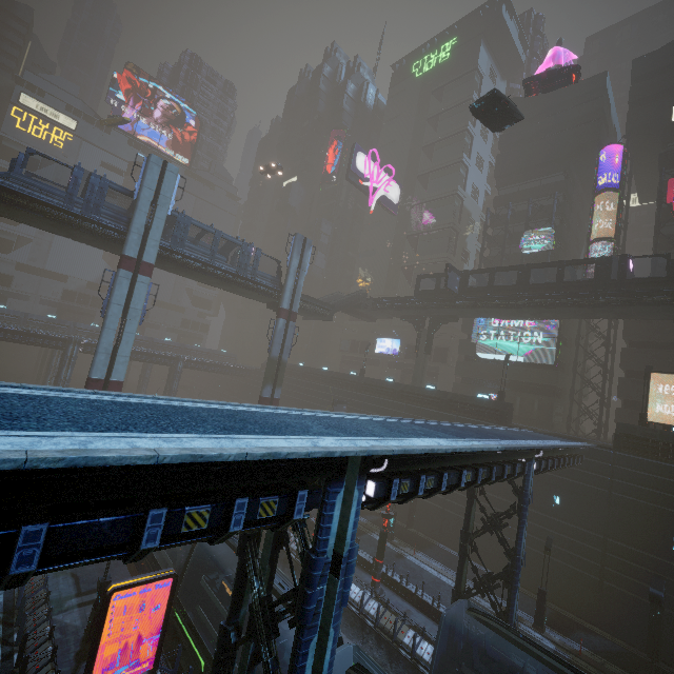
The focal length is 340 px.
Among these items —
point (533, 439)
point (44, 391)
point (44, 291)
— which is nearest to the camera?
point (44, 391)

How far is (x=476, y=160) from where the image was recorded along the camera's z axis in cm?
6159

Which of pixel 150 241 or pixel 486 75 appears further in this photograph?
pixel 486 75

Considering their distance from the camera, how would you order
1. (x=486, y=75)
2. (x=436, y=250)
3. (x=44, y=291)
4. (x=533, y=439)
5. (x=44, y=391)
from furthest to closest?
1. (x=44, y=291)
2. (x=486, y=75)
3. (x=436, y=250)
4. (x=533, y=439)
5. (x=44, y=391)

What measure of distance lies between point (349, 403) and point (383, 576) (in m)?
21.5

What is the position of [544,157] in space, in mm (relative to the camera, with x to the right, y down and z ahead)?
(26674, -23027, 43219)

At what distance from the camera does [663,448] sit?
23.2 m

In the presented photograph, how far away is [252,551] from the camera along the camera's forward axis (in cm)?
873

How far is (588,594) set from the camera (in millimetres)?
23922

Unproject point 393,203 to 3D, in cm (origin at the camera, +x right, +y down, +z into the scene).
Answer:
(1076, -2545, 6438)

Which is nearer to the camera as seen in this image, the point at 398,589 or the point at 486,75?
the point at 398,589

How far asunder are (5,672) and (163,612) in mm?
6306

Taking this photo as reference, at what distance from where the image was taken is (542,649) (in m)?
12.4

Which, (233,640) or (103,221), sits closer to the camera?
(233,640)

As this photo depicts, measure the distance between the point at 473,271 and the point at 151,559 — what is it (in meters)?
35.8

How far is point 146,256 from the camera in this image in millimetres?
25391

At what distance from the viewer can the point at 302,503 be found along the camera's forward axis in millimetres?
6598

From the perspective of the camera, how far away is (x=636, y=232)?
70.9 metres

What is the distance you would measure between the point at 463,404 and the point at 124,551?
32929mm

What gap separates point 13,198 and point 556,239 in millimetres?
51601

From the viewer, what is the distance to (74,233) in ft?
81.9

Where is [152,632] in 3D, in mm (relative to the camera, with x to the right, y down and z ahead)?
(-8479, 13552, 15461)

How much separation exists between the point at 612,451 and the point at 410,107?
7139cm
